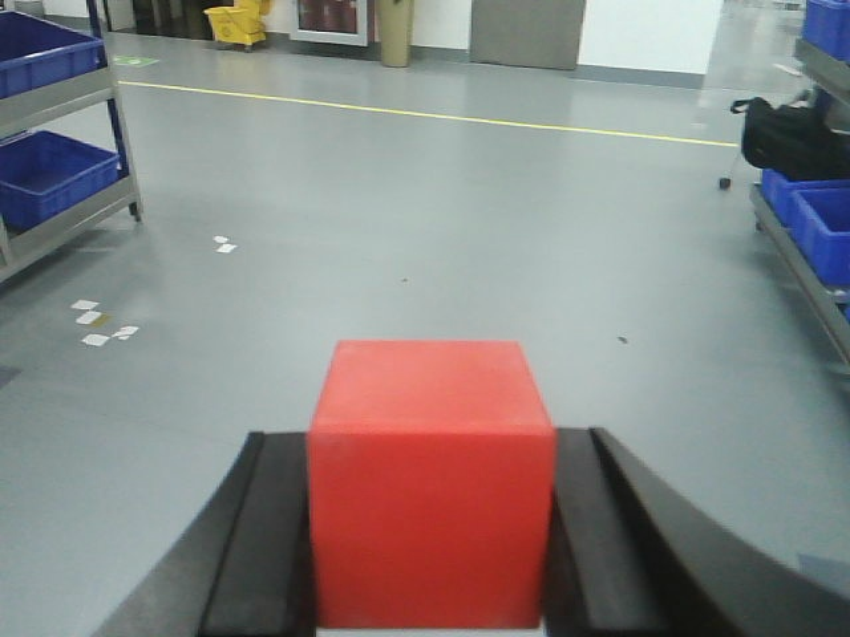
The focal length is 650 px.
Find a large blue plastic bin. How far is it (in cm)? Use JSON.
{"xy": [51, 171], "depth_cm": 236.0}
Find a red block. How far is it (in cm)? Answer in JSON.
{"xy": [432, 434], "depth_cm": 8.5}
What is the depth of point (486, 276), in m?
2.235
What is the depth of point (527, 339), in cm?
191.2
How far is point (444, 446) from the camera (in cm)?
8.5
